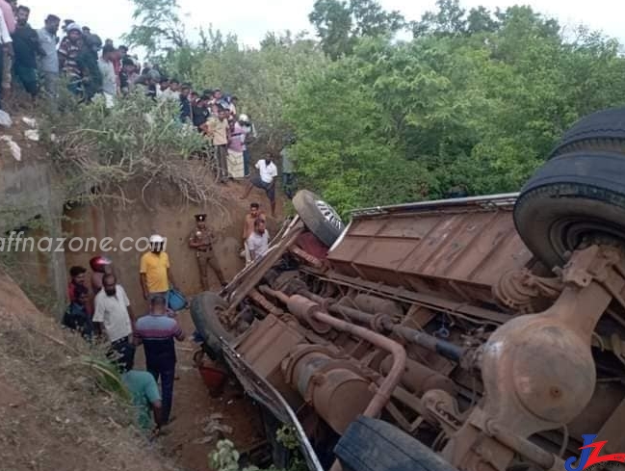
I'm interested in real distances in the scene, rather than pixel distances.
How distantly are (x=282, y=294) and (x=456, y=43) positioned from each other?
68.2 ft

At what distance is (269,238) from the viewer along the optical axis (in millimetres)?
11297

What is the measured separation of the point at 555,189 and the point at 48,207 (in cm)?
717

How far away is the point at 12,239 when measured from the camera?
7081 mm

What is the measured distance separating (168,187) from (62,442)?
7758 mm

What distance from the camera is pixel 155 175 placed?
11.0m

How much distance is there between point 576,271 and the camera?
8.71ft

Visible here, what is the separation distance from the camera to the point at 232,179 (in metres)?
12.9

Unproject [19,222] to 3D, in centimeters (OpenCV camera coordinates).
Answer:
(-323, -15, 714)

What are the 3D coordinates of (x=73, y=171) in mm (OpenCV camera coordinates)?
(-3447, -917, 9353)

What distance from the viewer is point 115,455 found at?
393 cm

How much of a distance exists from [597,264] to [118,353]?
484 centimetres

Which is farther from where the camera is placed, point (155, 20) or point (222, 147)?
point (155, 20)

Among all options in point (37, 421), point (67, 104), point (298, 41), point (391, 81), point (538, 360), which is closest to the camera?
point (538, 360)

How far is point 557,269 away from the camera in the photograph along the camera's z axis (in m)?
2.79

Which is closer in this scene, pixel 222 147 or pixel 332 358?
pixel 332 358

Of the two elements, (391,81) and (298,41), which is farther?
(298,41)

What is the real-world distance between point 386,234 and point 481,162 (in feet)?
26.7

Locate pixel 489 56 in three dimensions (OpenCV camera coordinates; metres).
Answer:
(6.53, -6.61, 24.08)

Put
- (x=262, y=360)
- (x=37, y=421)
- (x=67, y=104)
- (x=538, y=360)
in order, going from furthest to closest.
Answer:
(x=67, y=104), (x=262, y=360), (x=37, y=421), (x=538, y=360)

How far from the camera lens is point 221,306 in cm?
739

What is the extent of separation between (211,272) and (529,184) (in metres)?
8.89

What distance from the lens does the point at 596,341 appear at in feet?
9.63
